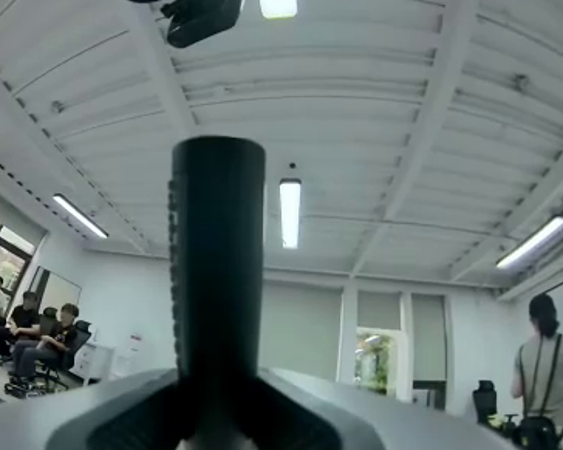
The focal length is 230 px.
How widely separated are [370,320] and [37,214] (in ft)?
20.82

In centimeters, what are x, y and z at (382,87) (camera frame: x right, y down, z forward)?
(76.6, -99.4, 161.2)

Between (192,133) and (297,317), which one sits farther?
(297,317)

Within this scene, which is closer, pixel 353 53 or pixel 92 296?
pixel 353 53

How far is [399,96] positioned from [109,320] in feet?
16.77

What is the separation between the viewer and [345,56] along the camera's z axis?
1453 mm

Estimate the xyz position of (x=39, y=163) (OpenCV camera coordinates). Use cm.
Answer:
(-329.4, -101.3, 215.9)

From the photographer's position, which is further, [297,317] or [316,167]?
[297,317]

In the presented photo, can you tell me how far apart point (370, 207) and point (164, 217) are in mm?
2813

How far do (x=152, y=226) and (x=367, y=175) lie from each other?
10.629 ft

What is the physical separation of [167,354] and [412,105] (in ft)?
14.21

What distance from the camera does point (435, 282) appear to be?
12.099 ft

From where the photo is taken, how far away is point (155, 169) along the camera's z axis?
2.39 metres

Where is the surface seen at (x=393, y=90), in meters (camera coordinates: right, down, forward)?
(0.853, -0.982, 1.623)

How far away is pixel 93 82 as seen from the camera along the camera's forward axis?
4.789 ft

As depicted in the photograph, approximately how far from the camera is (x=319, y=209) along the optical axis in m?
2.88

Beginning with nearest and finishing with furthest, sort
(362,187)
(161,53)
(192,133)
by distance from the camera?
(161,53) → (192,133) → (362,187)

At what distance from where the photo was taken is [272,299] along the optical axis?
384.2cm

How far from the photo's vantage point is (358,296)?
384.8 centimetres

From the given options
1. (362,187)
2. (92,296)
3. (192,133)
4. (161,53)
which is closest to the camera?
(161,53)

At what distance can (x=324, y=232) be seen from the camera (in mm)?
3301

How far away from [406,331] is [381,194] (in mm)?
2389

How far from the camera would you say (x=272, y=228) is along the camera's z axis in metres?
3.28
